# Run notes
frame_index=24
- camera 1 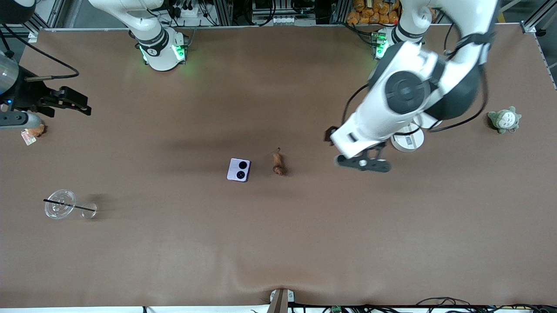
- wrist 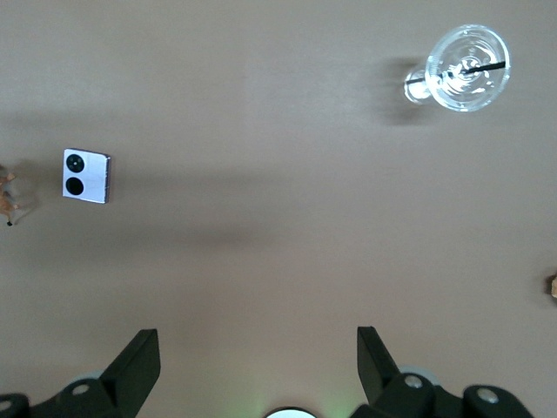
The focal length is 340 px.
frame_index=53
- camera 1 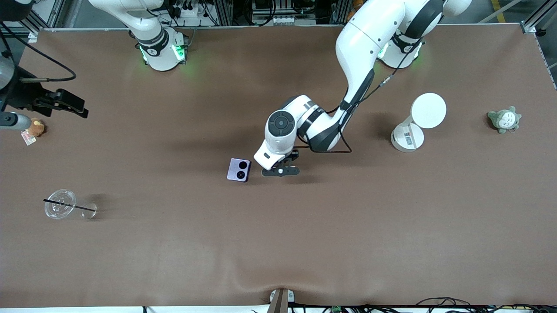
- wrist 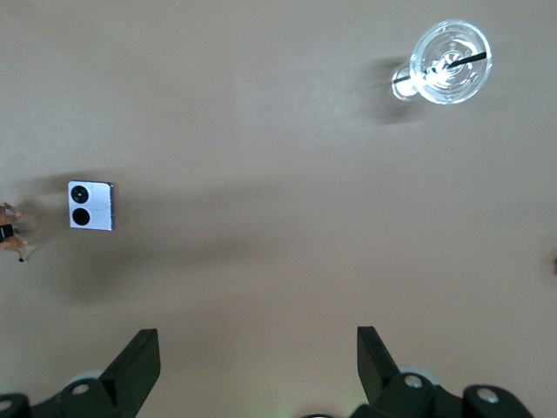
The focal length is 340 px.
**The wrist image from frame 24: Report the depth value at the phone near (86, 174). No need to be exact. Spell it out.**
twenty-two inches

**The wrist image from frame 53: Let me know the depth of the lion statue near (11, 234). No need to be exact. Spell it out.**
twenty-three inches

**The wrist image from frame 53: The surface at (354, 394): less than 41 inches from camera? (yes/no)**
yes

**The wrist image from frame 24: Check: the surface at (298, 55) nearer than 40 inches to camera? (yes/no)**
yes

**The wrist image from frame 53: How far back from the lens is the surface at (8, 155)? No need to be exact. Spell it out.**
twenty-three inches

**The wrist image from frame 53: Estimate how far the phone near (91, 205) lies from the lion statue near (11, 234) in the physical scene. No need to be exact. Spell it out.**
six inches

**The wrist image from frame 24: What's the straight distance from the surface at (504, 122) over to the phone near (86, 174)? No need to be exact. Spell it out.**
twenty-seven inches

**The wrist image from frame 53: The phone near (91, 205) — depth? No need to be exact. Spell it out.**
twenty-three inches

